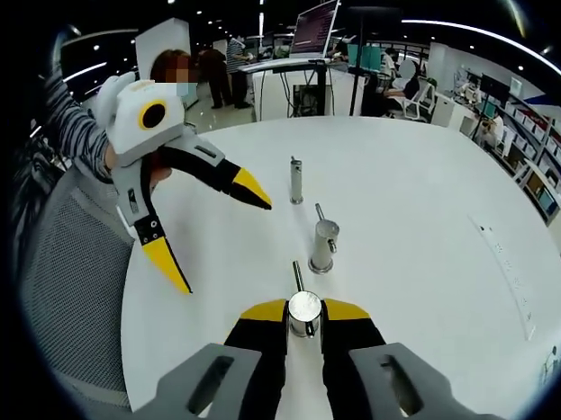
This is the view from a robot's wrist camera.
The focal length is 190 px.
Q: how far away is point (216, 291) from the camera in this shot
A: 18.1 centimeters
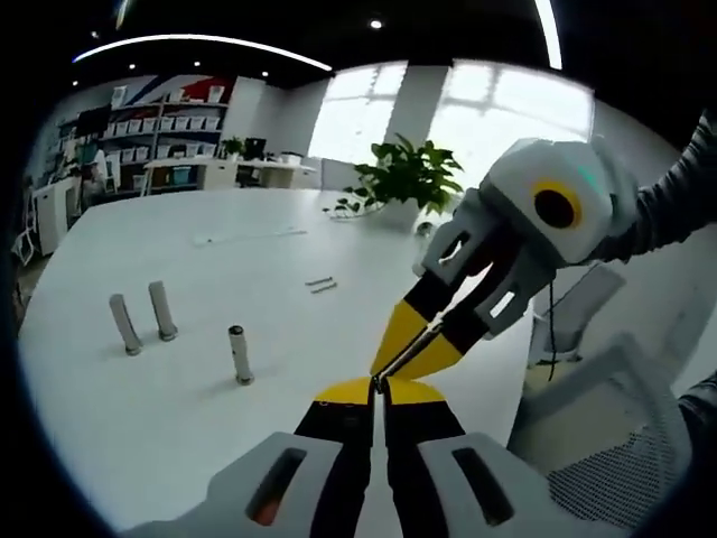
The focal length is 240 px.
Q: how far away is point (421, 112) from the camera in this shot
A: 236.6 centimeters
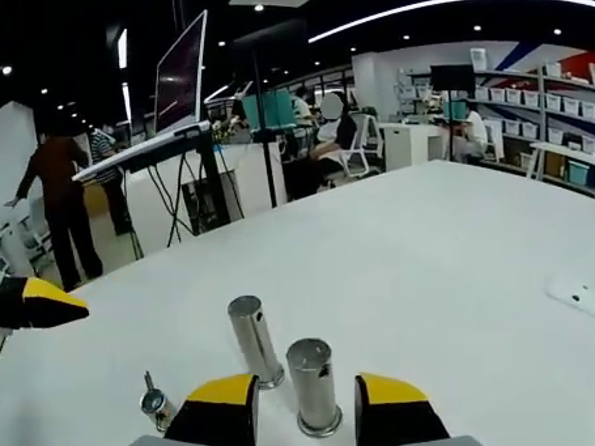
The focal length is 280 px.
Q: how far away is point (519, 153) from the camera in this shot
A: 343.5 centimeters
